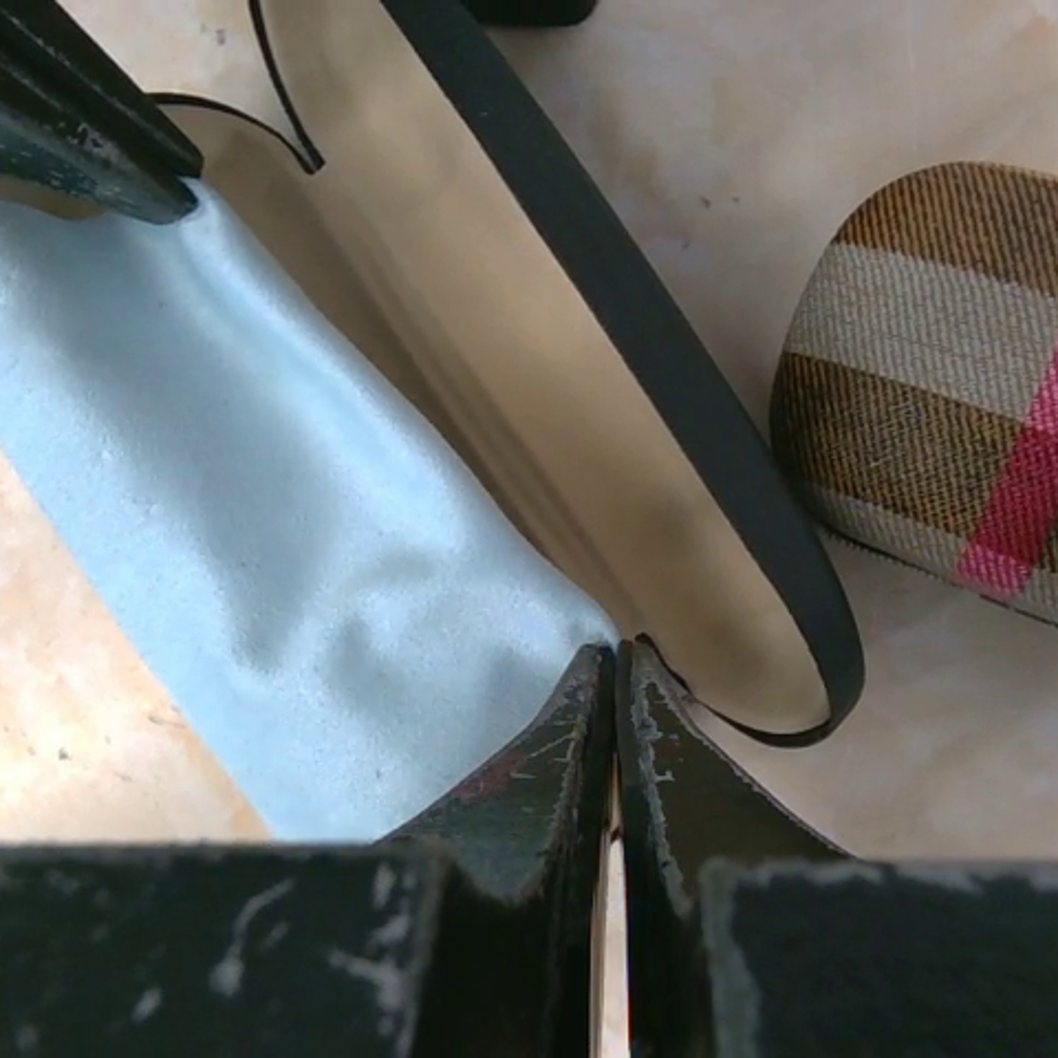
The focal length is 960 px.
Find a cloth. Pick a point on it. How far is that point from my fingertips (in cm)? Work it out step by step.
Where the fingertips would meet: pixel (616, 668), depth: about 14.9 cm
Cloth: pixel (358, 629), depth: about 14.8 cm
Forward = object depth - fingertip depth = 14.8 - 14.9 = -0.1 cm
Right of the fingertips: about -4.0 cm
Down from the fingertips: about -0.6 cm
Distance = sqrt(forward^2 + right^2 + down^2) = sqrt((-0.1)^2 + (-4.0)^2 + (-0.6)^2) = 4.0 cm
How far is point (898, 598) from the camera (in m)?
0.174
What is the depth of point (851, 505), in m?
0.143
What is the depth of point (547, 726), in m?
0.106
